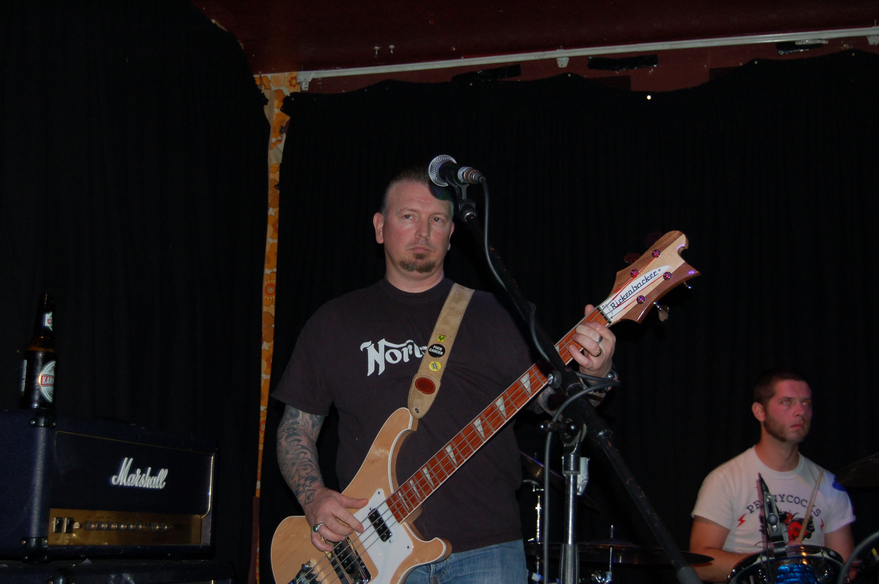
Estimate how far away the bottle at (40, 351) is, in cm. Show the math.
Edge pixels: (43, 294), (36, 408)
Real size parallel to the image plane ≈ 23.5 cm
Size in pixels = √((43 - 36)² + (408 - 294)²) = 114 px
Focal length ≈ 1240 px
Distance = focal length × real size / size in pixels = 1240 × 23.5 / 114 = 255.6 cm
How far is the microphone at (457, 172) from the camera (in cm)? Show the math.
Edge pixels: (428, 173), (481, 173)
Real size parallel to the image plane ≈ 8.4 cm
Size in pixels = 481 - 428 = 53 px
Distance = focal length × real size / size in pixels = 1240 × 8.4 / 53 = 196.5 cm
